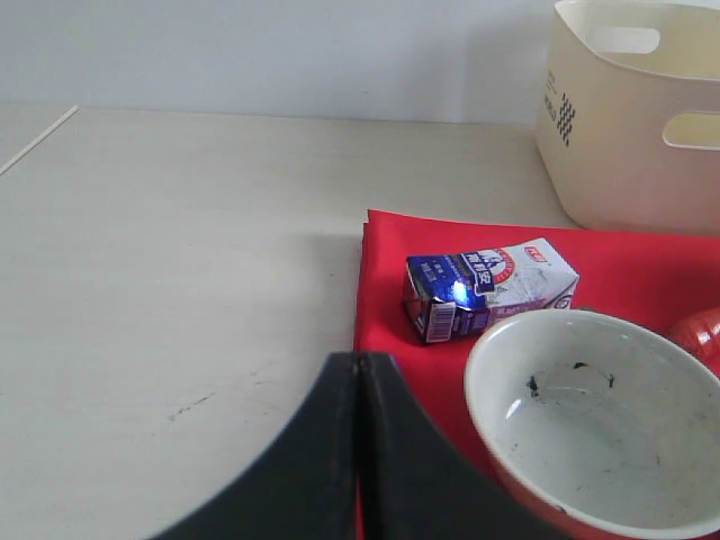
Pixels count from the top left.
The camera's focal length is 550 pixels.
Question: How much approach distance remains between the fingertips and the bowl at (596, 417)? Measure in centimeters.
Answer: approximately 15.5 centimeters

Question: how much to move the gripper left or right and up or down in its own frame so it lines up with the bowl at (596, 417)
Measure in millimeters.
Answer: 131 millimeters to the right, 126 millimeters down

